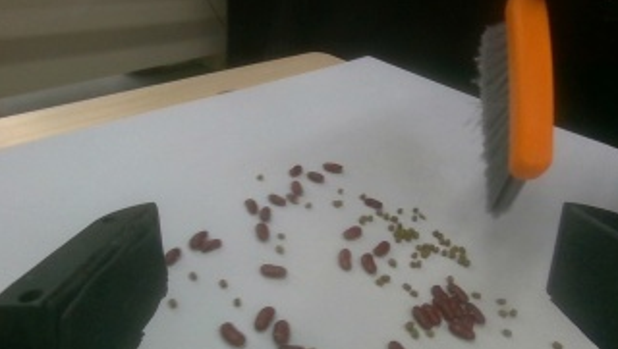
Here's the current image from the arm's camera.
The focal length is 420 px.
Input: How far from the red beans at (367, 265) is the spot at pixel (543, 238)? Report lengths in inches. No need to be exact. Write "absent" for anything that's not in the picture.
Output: My estimate is 6 inches.
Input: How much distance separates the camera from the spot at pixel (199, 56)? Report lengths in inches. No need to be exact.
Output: The spot at pixel (199, 56) sits about 65 inches away.
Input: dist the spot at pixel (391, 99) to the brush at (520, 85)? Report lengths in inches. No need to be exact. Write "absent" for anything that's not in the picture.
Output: I'd say 12 inches.
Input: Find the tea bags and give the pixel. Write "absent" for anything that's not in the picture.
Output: absent
